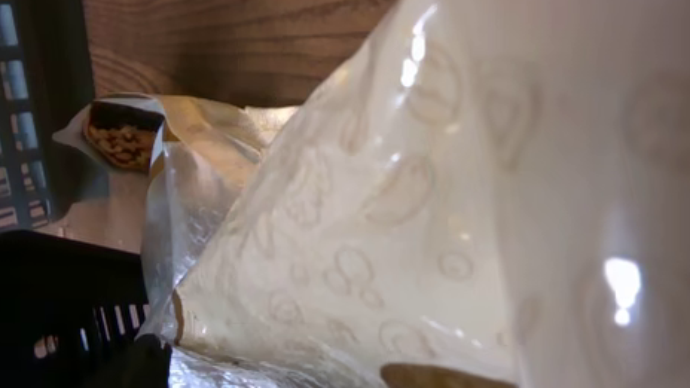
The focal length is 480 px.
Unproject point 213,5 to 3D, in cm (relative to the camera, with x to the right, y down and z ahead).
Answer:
(-4.7, -6.8, 16.9)

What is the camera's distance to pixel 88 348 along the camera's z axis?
0.479ft

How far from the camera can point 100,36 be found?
31.0 cm

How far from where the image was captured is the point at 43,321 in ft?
0.445

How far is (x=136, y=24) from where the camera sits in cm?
24.4

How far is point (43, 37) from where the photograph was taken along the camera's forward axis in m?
0.329

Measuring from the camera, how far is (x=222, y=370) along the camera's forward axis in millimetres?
120

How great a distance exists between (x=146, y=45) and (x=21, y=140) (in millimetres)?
167

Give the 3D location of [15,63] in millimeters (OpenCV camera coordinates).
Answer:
(-226, -90, 318)

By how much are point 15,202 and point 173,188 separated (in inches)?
11.18

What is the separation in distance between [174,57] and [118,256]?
94mm

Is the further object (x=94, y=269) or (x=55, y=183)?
(x=55, y=183)

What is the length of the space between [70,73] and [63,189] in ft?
0.293

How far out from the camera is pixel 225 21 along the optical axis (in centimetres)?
16.3

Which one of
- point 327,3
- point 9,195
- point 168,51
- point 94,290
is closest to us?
point 327,3

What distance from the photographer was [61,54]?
341 millimetres

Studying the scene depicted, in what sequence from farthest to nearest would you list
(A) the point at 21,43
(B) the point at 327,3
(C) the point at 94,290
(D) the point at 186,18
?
(A) the point at 21,43 → (D) the point at 186,18 → (C) the point at 94,290 → (B) the point at 327,3

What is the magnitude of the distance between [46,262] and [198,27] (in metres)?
0.100

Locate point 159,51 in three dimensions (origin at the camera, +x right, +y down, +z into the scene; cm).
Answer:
(-8.8, -6.7, 22.2)

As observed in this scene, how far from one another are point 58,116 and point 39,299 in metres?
0.263

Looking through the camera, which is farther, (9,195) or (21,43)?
(9,195)

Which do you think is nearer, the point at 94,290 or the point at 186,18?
the point at 94,290

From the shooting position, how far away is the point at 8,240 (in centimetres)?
14.8
